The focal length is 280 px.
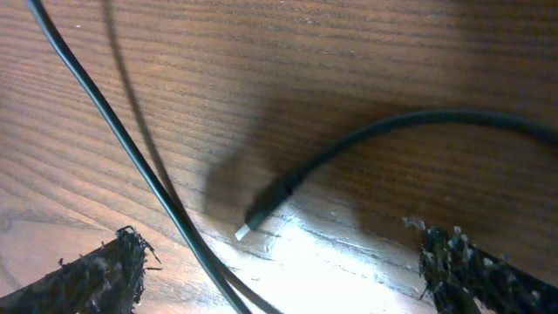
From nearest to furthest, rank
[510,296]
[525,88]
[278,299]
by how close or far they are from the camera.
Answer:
[510,296]
[525,88]
[278,299]

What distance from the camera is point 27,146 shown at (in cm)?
15.5

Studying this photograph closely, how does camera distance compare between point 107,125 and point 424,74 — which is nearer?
point 424,74

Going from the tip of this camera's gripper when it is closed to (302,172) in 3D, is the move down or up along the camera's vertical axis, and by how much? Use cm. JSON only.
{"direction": "up", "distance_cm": 2.9}

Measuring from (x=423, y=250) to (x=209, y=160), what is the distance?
0.087 metres

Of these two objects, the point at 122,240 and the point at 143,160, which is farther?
the point at 143,160

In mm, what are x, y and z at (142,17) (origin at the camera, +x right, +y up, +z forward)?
(-58, 60, 122)

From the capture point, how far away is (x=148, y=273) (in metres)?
0.138

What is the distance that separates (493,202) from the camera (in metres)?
0.089

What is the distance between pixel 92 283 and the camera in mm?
72

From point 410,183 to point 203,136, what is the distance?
82mm

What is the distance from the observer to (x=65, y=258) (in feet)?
0.510

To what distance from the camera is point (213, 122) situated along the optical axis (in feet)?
0.384

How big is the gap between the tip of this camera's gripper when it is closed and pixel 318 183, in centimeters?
3.1

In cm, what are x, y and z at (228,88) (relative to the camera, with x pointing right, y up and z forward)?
(-1.9, 2.7, 11.3)

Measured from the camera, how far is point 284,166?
4.31 inches

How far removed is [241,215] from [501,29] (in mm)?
108

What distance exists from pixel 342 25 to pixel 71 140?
0.464 ft

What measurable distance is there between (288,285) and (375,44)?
9.7 cm

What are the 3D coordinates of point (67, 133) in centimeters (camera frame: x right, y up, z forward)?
(-10.7, 1.1, 14.4)

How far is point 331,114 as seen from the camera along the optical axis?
0.334ft

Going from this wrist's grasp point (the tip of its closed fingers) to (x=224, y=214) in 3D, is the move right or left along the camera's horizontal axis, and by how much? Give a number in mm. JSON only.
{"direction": "left", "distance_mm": 22}

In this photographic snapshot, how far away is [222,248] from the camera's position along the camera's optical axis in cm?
12.3

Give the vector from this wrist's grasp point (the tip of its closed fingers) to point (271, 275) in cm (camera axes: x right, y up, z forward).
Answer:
(-0.2, -1.5, 2.2)

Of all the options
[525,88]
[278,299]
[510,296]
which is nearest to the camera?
[510,296]

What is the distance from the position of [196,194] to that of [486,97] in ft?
0.368

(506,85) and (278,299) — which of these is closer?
(506,85)
